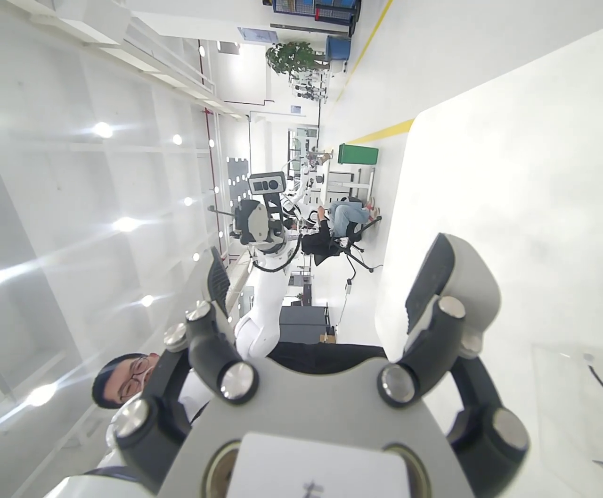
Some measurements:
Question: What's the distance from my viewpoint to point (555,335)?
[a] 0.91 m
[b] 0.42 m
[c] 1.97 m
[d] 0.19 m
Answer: [d] 0.19 m

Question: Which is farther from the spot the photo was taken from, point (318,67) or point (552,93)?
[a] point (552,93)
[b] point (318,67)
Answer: [b] point (318,67)

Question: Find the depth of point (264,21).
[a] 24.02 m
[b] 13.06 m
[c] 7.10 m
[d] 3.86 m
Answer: [d] 3.86 m

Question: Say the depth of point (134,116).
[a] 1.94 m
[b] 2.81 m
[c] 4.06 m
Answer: [c] 4.06 m

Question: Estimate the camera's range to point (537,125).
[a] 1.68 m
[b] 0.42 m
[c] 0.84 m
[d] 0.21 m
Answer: [d] 0.21 m

